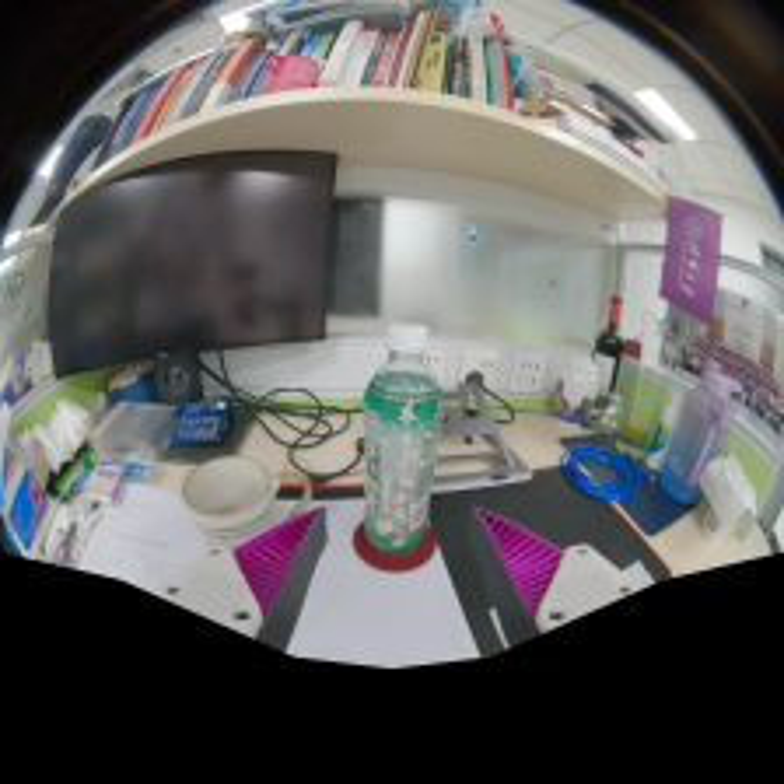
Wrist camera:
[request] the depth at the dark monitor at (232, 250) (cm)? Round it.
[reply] About 37 centimetres from the camera.
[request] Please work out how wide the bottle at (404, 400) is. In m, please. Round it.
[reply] Roughly 0.05 metres.
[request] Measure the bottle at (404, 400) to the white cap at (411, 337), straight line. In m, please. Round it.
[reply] Looks like 0.04 metres.
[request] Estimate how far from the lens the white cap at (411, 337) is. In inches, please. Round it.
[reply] Maybe 8 inches.
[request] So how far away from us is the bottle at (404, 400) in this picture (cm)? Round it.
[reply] It's roughly 21 centimetres from the lens.
